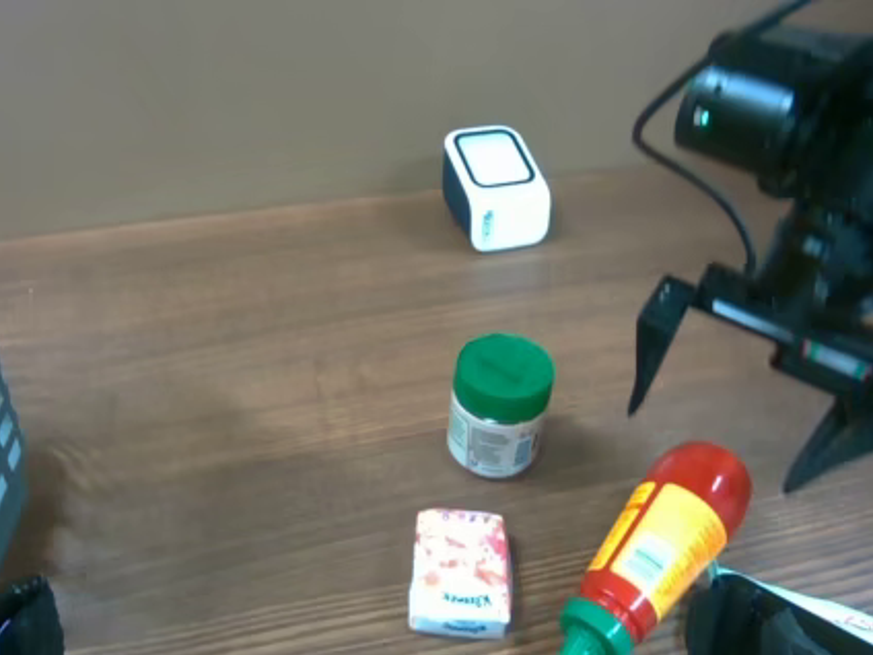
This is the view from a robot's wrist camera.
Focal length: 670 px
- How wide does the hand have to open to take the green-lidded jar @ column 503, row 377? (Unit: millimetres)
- About 61 millimetres.
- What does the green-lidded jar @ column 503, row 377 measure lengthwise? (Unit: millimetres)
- About 100 millimetres.
